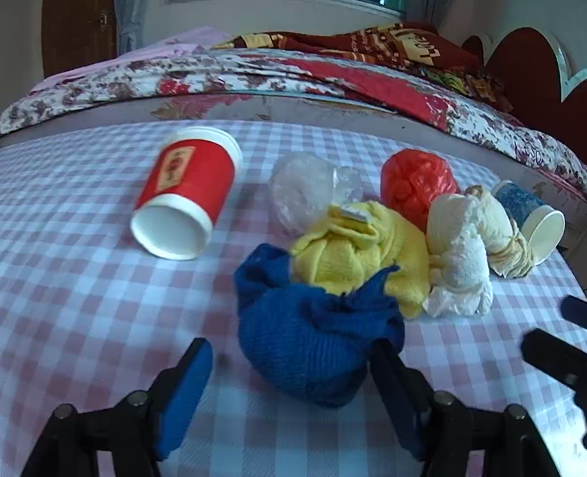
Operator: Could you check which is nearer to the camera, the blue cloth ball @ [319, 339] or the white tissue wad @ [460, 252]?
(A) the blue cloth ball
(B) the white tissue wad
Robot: (A)
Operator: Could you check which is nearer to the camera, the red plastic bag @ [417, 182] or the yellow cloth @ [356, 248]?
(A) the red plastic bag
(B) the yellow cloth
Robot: (B)
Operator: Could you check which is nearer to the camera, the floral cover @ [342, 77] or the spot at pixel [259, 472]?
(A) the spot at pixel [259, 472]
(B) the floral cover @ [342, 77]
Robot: (A)
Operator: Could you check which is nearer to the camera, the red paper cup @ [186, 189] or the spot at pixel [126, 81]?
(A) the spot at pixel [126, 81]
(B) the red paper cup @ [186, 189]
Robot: (B)
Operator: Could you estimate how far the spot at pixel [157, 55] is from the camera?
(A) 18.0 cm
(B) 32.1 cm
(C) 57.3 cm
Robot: (C)
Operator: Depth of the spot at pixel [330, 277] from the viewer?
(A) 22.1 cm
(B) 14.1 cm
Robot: (B)
